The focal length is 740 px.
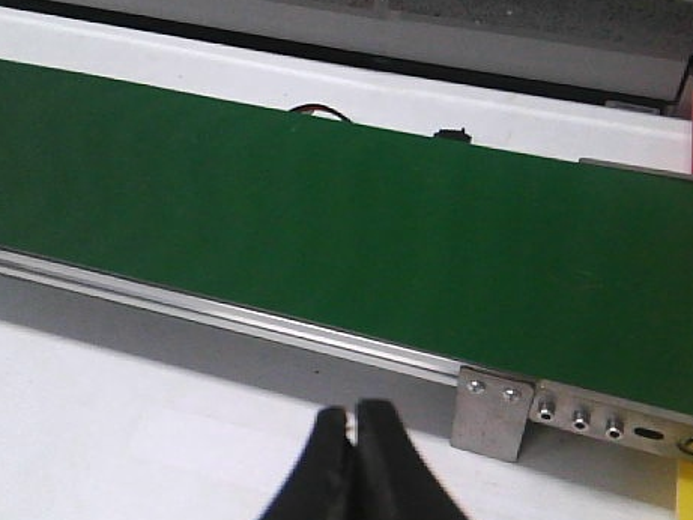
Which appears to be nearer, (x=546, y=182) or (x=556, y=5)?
(x=546, y=182)

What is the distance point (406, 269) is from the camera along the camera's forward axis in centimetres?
36.3

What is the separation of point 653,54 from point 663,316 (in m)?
0.251

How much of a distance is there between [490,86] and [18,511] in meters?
0.436

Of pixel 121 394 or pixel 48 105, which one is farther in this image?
pixel 48 105

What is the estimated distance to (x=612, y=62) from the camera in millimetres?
536

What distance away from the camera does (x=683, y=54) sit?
1.650 ft

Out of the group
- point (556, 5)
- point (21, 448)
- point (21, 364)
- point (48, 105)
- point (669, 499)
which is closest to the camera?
point (669, 499)

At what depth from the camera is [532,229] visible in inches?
14.89

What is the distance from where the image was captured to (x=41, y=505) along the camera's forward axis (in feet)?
1.193

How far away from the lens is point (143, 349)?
0.425m

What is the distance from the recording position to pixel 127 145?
0.435 meters

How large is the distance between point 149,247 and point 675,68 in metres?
0.384

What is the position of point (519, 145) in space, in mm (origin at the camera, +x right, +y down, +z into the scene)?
(124, -82, 531)

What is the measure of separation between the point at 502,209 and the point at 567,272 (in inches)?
1.99

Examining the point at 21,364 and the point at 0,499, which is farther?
the point at 21,364

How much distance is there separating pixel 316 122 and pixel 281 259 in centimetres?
10.9

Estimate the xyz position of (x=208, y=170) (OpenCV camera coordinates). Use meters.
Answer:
(-0.078, -0.050, 0.417)

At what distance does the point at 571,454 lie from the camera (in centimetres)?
37.1

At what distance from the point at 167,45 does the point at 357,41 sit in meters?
0.163

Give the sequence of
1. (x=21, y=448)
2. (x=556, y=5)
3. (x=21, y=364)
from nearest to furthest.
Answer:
1. (x=21, y=448)
2. (x=21, y=364)
3. (x=556, y=5)

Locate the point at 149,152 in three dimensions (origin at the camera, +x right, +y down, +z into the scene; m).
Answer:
(-0.114, -0.062, 0.429)

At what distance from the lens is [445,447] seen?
1.236ft
